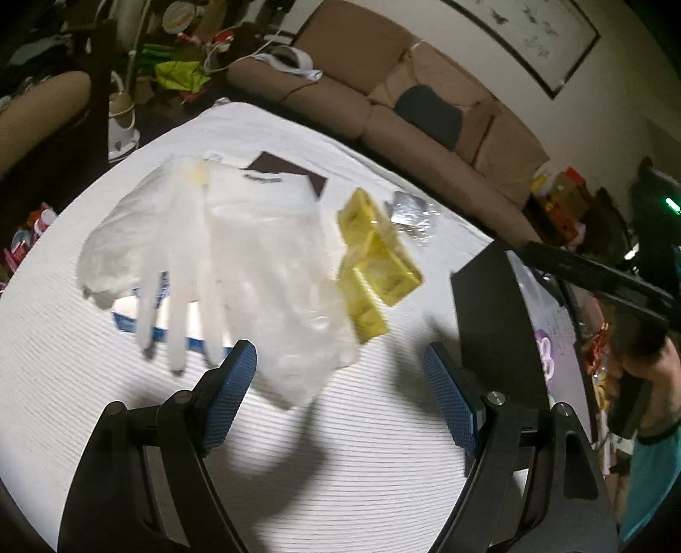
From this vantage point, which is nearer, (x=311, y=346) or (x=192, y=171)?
(x=311, y=346)

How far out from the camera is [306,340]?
186mm

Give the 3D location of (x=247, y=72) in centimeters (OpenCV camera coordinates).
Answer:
(-34.2, -76.2, 73.1)

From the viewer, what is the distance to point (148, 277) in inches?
6.09

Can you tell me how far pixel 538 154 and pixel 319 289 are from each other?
6.094ft

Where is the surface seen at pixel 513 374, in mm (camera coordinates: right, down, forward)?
(198, 113, 233)

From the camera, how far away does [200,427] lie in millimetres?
64

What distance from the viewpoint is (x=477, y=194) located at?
1038 mm

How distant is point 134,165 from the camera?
24.6cm

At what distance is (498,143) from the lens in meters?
1.23

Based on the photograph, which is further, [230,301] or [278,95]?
[278,95]

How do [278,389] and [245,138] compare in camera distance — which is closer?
[278,389]

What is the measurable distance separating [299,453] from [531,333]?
26.8 centimetres

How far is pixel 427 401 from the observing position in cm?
25.9

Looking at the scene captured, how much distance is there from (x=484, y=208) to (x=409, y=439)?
3.706 ft

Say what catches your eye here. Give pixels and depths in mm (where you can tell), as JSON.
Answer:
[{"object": "white ribbed bench", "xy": [362, 468], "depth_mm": 186}, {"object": "clear plastic glove pack", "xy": [256, 272]}, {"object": "loose transparent glove", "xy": [170, 264]}]

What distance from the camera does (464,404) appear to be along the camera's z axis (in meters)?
0.07

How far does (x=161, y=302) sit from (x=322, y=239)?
0.558 ft
